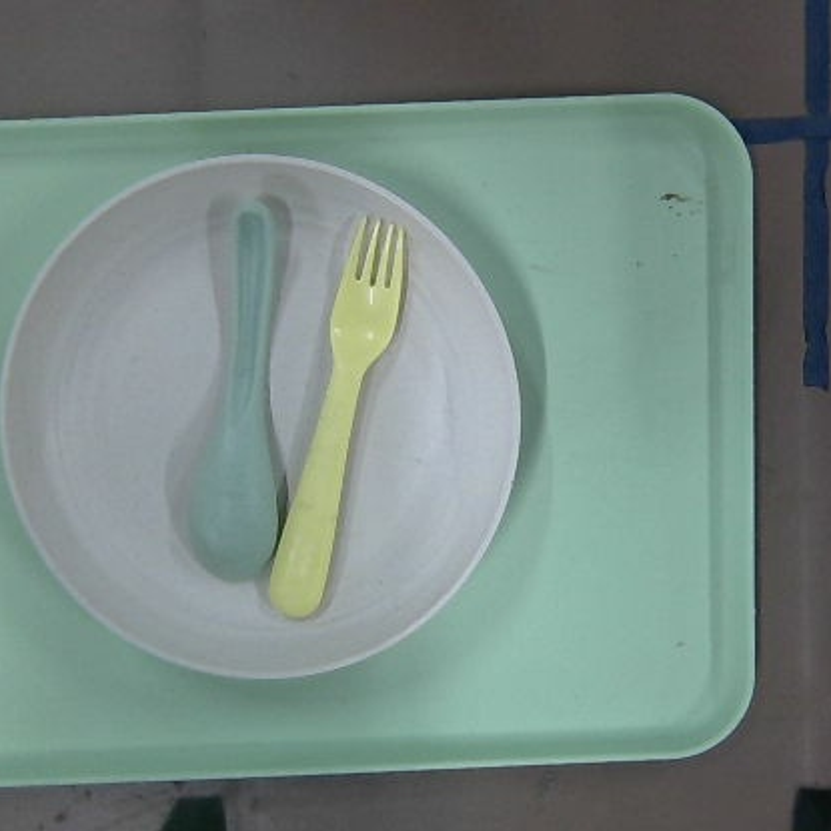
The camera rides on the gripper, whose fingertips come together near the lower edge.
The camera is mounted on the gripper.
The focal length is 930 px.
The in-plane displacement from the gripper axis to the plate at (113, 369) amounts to 0.140m to the left and 0.078m up.
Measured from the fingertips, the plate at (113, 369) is 0.270m away.
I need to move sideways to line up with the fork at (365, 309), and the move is 0.040m to the left.
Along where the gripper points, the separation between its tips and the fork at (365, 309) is 0.216m.
